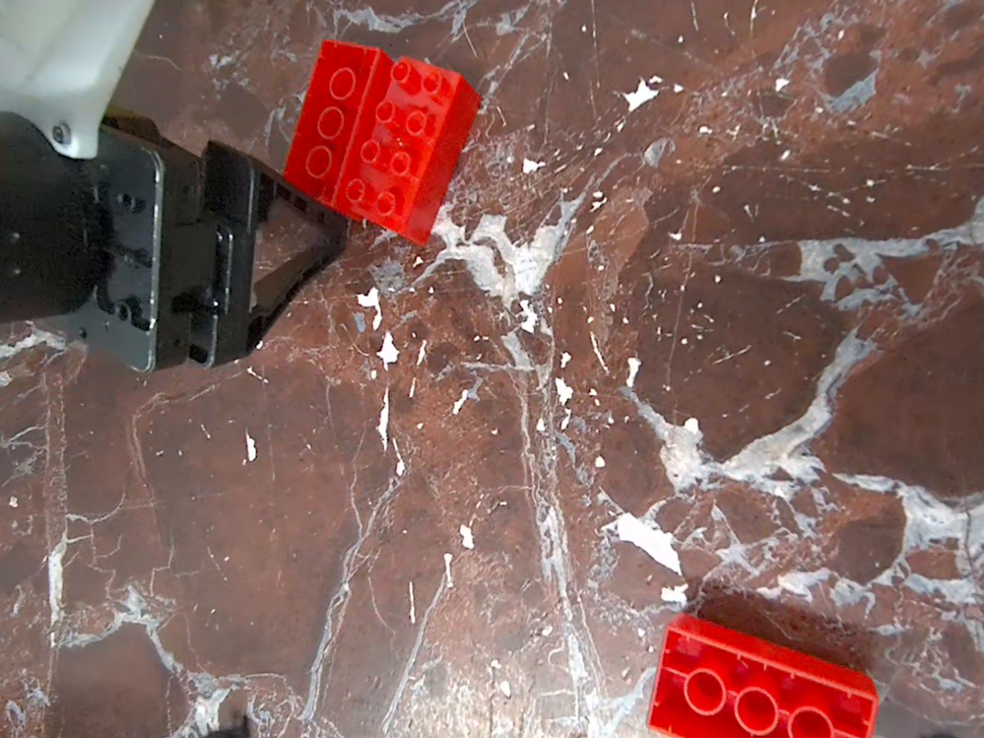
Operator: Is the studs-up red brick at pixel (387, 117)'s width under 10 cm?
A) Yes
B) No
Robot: A) Yes
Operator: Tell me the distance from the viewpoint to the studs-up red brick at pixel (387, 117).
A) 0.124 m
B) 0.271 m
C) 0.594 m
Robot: B) 0.271 m
